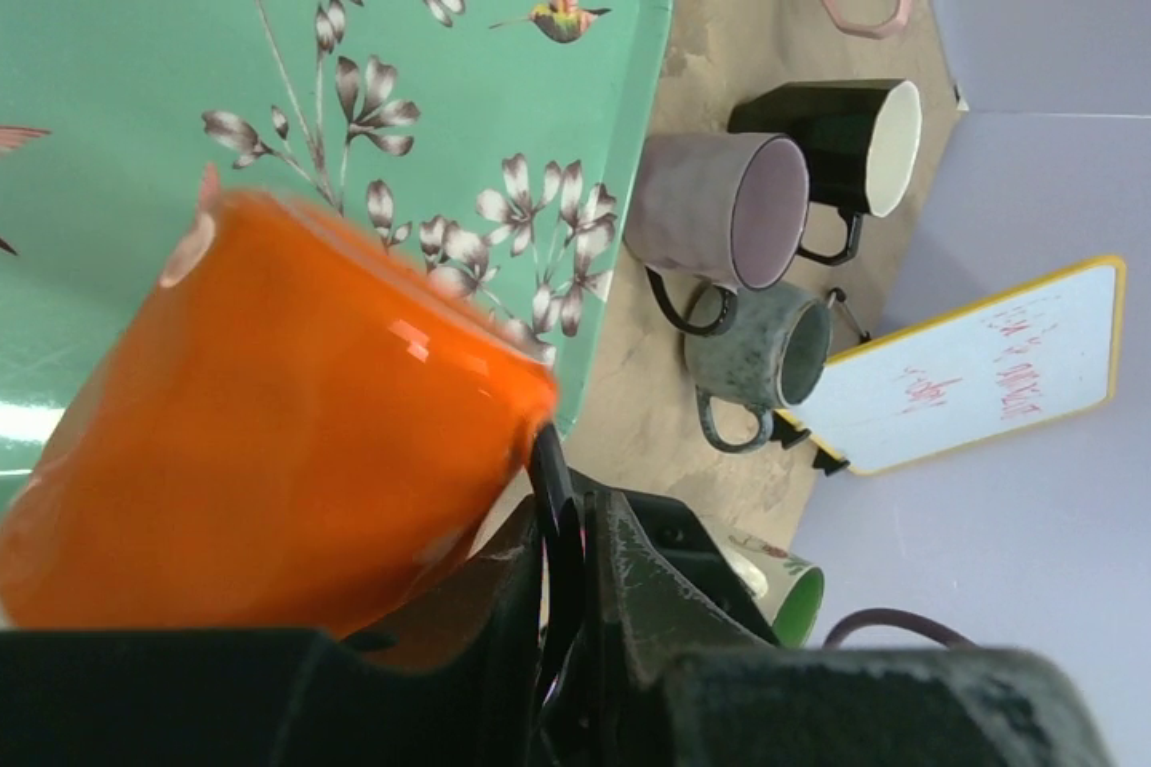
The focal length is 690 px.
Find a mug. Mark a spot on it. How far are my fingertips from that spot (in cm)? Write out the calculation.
Where the fingertips would meet: at (578, 506), depth ≈ 14.8 cm
Mug: at (720, 190), depth ≈ 37.0 cm
Forward = object depth − fingertip depth = 37.0 − 14.8 = 22.2 cm
Right of the fingertips ≈ 6.5 cm
Down from the fingertips ≈ -13.2 cm
Distance = √(forward² + right² + down²) = √(22.2² + 6.5² + (-13.2)²) = 26.6 cm
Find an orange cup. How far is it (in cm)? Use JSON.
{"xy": [309, 411], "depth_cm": 12.9}
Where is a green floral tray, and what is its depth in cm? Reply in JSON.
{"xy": [442, 112], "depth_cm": 31.1}
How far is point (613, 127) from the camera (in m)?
0.395
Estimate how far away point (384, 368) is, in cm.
13.3
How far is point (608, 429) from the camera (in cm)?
48.2
